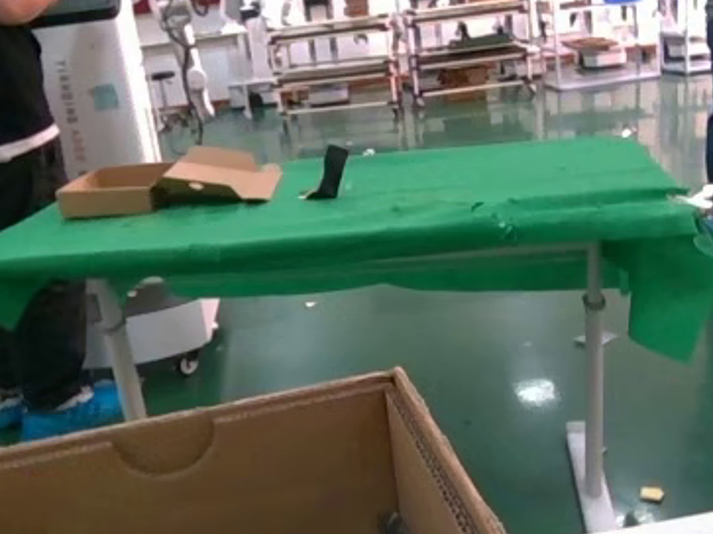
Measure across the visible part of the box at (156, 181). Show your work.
Real size: about 43.4 cm
Edge pixels: (59, 191), (279, 170)
Apparent size = sqrt((279 - 59)^2 + (191 - 170)^2) = 221 px
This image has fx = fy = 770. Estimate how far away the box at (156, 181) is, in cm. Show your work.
Depth = focal length * real size / apparent size = 770 * 43.4 / 221 = 151.2 cm
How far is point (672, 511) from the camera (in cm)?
150.4
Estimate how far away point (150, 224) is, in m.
1.358
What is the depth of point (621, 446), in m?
1.723
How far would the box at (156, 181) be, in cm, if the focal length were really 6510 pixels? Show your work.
Depth = focal length * real size / apparent size = 6510 * 43.4 / 221 = 1278.4 cm
